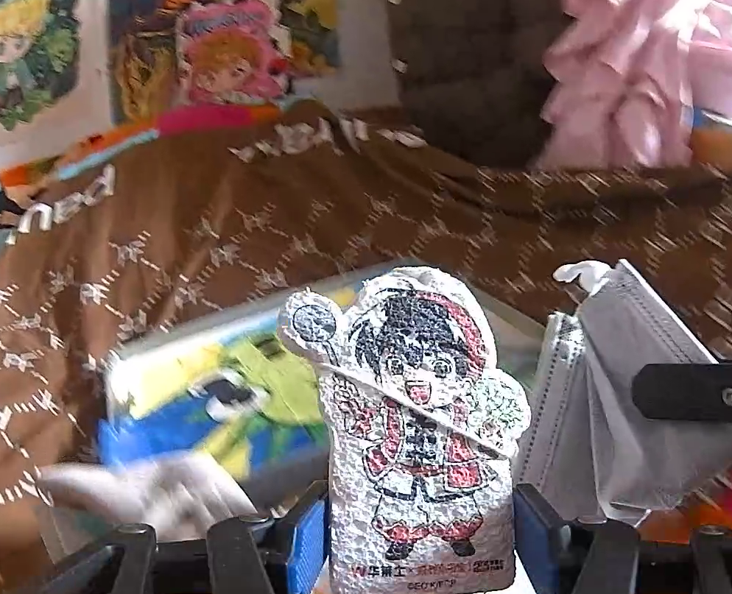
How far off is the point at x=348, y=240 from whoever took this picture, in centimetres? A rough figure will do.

69

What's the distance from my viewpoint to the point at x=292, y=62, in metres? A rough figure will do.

1.18

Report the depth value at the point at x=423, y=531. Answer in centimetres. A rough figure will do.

12

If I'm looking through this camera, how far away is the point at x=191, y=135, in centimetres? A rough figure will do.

81

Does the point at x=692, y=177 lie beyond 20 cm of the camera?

yes

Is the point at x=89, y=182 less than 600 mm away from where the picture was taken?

no

